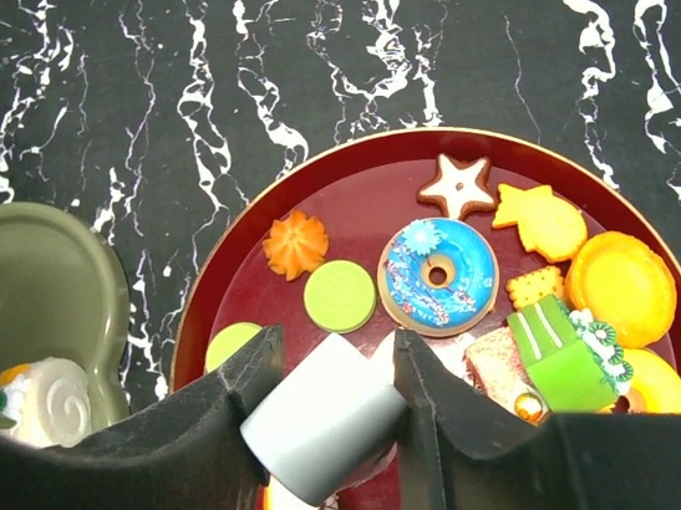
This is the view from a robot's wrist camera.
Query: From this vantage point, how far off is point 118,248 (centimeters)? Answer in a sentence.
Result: From the viewpoint of this photo, point 118,248 is 37.8 centimeters away.
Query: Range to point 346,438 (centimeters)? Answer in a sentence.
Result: The estimated depth of point 346,438 from the camera is 10.3 centimeters.
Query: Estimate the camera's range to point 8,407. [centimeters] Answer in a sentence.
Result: The depth of point 8,407 is 30.0 centimeters.
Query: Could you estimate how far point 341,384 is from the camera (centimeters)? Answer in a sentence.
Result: The camera sees point 341,384 at a depth of 10.6 centimeters.
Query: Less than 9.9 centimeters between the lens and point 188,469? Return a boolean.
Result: True
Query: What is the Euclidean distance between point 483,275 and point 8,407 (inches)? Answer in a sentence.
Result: From point 483,275 to point 8,407 it is 10.7 inches.
